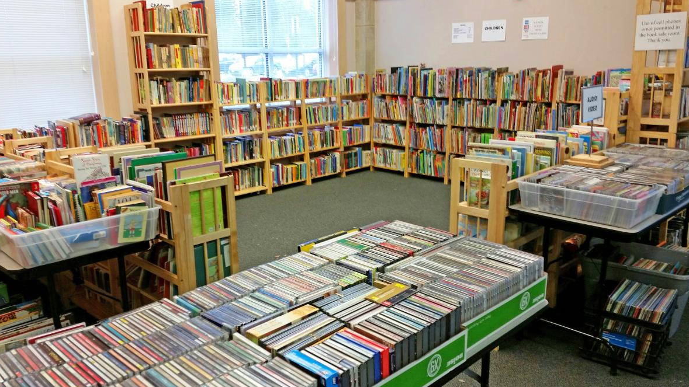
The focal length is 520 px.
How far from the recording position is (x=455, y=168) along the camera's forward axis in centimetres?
315

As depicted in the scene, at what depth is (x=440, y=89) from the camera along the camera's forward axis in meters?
6.87

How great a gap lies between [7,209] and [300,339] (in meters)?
1.97

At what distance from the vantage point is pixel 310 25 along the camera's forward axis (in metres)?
8.04

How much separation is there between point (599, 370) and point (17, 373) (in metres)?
2.81

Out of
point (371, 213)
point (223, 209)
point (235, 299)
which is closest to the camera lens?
point (235, 299)

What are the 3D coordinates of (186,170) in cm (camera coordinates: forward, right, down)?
(275, -83, -12)

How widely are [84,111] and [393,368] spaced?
17.6 feet

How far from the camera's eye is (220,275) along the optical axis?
2.88 m

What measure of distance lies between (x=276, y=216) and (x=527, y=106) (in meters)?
3.25

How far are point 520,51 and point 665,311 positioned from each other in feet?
15.1

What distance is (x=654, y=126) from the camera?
14.3ft

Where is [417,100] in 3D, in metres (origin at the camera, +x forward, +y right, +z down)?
(7.16, 1.01, -1.28)

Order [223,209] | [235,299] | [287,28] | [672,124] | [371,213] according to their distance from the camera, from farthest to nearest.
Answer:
[287,28] → [371,213] → [672,124] → [223,209] → [235,299]

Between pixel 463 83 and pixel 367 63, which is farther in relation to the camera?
pixel 367 63

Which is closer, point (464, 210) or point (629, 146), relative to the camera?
point (464, 210)

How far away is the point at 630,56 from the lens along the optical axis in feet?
19.0

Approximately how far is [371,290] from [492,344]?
503mm

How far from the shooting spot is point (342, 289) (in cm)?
198

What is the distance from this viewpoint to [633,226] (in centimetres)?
275

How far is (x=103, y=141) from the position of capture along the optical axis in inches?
199

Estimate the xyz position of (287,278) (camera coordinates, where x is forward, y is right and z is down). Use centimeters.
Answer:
(206, -23, 34)

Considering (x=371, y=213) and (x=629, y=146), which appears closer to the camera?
(x=629, y=146)
